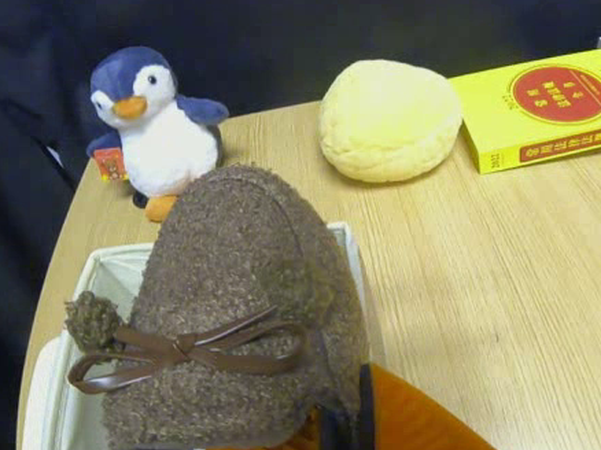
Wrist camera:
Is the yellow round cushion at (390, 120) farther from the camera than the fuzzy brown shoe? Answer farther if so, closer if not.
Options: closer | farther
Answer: farther
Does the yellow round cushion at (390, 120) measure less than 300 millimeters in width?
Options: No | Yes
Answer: Yes
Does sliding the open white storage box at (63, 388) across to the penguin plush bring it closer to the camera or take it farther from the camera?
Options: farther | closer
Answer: farther
